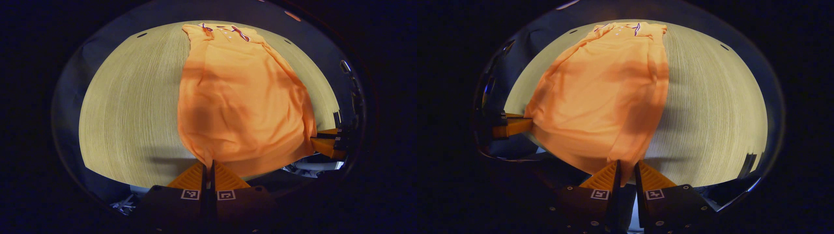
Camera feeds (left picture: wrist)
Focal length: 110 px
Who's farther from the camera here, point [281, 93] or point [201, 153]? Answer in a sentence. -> I'd go with point [281, 93].
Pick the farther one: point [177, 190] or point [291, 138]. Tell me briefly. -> Farther: point [291, 138]
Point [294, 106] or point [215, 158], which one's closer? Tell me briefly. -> point [215, 158]
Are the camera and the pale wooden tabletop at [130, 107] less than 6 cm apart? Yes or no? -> No
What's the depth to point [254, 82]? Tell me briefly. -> Maybe 17.0 cm.
